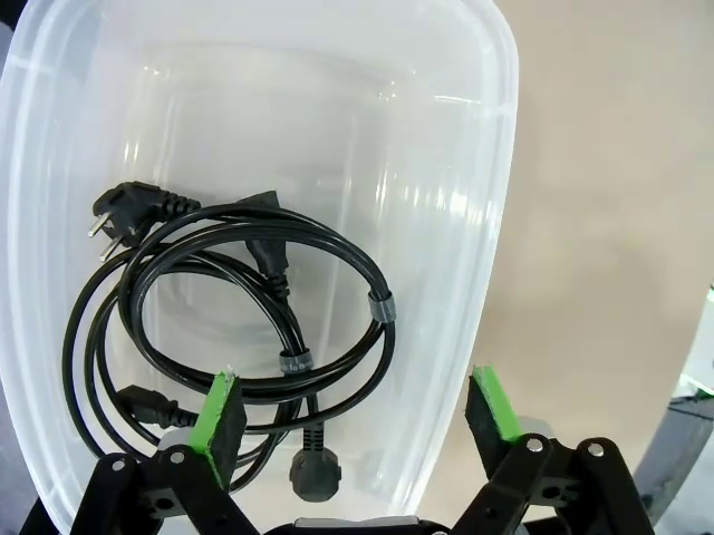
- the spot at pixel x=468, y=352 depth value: 6.5 in
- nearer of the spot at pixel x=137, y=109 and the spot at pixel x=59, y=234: the spot at pixel x=59, y=234
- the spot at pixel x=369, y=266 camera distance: 8.1 in
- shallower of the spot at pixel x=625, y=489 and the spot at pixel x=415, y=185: the spot at pixel x=625, y=489
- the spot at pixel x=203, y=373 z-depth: 8.3 in
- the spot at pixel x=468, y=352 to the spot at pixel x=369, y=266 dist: 2.7 in
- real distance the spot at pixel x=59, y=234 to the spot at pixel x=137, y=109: 3.5 in
